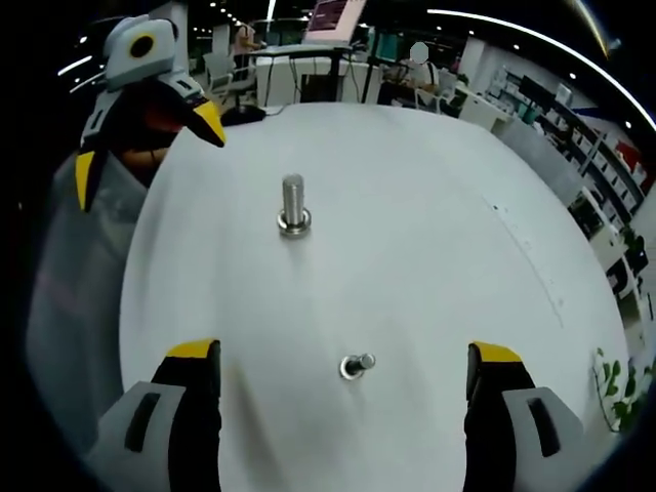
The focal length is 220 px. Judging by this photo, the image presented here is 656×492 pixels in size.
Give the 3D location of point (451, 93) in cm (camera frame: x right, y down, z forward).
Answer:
(174.8, -238.3, 231.3)

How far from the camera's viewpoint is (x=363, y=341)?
0.173 metres

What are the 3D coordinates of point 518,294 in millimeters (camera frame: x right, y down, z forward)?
(248, 60, 216)

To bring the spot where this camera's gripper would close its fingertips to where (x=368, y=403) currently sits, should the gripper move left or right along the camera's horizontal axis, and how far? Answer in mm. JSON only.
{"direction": "right", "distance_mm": 22}

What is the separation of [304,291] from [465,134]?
719mm

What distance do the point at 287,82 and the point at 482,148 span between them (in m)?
1.676

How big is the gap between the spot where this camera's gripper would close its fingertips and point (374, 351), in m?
0.057

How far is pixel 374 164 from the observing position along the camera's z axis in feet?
1.086

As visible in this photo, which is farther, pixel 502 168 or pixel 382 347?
pixel 502 168

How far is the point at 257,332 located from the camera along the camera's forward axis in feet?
0.545

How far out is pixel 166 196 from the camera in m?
0.249

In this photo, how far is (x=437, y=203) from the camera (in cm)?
29.4

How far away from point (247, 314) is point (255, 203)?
13.9 cm

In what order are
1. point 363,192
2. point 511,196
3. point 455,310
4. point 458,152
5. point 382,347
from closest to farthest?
1. point 382,347
2. point 455,310
3. point 363,192
4. point 511,196
5. point 458,152

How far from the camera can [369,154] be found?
349 mm

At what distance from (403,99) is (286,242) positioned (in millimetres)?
2333

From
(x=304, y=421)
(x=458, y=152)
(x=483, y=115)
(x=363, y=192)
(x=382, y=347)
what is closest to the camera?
(x=304, y=421)

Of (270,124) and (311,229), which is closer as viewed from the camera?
(311,229)

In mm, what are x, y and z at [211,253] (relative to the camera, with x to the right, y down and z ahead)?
(-132, 3, 204)

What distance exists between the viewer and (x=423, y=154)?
1.268 ft

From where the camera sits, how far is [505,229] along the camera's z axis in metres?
0.291

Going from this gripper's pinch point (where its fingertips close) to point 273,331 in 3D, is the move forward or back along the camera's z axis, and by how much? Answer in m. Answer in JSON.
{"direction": "forward", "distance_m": 0.043}

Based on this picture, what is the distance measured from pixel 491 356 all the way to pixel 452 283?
153mm

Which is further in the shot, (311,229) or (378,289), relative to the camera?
(311,229)

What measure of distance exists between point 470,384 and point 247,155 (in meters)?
0.390

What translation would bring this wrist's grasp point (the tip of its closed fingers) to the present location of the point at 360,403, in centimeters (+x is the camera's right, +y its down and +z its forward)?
(1.5, 5.9, 1.6)

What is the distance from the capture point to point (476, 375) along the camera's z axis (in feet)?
0.224
